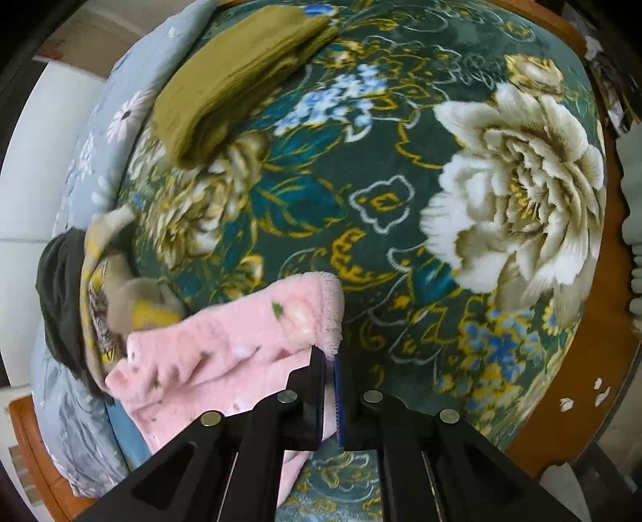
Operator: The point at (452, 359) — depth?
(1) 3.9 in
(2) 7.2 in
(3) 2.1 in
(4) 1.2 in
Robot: (2)
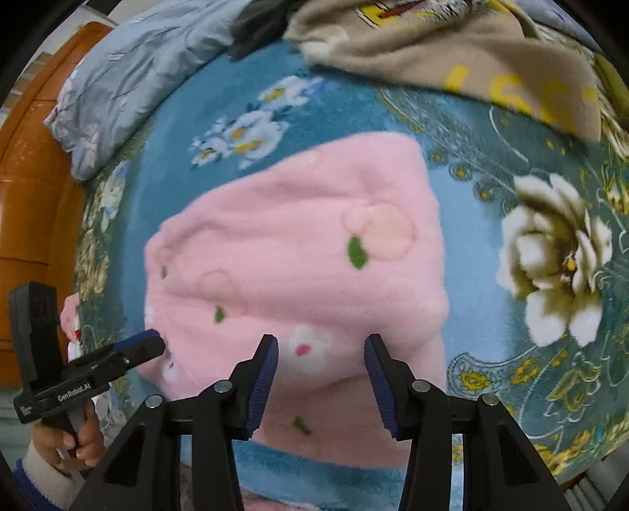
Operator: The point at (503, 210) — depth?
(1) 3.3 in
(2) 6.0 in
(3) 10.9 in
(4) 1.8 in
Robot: (2)
